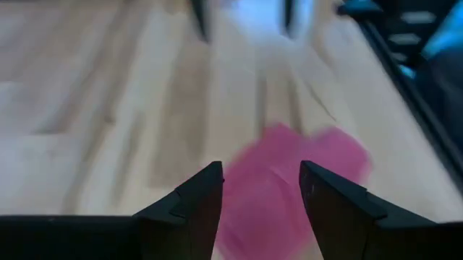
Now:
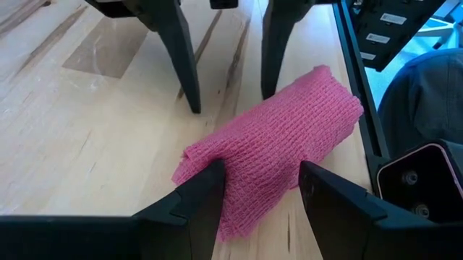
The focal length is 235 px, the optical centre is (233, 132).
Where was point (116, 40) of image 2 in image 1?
[185, 146]
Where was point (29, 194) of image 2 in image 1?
out of view
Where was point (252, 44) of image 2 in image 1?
[307, 113]
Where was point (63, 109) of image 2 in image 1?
hidden
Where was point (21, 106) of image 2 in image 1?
hidden
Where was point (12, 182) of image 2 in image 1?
out of view
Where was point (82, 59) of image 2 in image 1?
[164, 177]
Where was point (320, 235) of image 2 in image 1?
on the gripper
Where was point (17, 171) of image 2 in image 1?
out of view
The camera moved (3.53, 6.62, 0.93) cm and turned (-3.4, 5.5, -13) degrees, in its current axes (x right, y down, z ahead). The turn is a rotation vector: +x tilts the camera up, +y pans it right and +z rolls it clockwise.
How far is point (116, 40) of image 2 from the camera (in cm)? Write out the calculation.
In image 1: (185, 146)
Lens distortion: small
With the camera's turn undone = (185, 146) rotated by (3.4, -5.5, 13) degrees = (161, 118)
Shift in y = 118 - 40 = 78 px
Pixels from centre = 118 - 132 = -14 px
Depth = (focal length · move down - pixels from centre · move ahead) / shift = (235 · 6.62 - (-14) · 0.93) / 78 = (1555.7 - (-13.02)) / 78 = 1568.72 / 78 = 20.1 cm
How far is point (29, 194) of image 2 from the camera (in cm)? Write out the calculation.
In image 1: out of view, so can't triangulate
Depth by eye ≈ 12.2 cm
